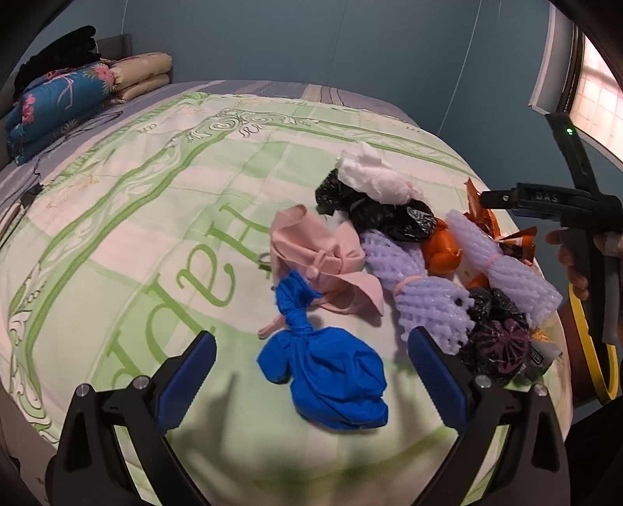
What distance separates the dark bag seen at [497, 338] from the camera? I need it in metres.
0.113
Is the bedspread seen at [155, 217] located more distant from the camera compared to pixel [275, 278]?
Yep.
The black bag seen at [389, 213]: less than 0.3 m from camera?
Yep.
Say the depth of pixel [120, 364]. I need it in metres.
0.109
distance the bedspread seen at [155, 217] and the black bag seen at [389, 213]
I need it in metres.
0.237
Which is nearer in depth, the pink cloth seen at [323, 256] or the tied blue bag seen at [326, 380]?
tied blue bag
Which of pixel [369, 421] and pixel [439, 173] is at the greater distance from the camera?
pixel [439, 173]
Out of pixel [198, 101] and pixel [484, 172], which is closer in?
pixel [198, 101]
